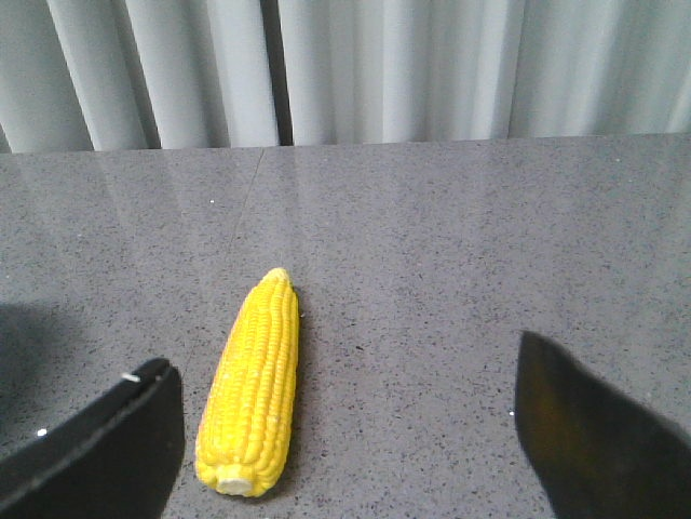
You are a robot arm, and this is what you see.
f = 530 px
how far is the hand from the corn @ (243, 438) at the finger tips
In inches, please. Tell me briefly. Distance from the fingertips to the corn @ (243, 438): 7.2 in.
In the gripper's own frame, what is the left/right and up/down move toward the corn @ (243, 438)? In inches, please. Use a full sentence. Move the gripper 2.2 in to the left and 4.7 in down.
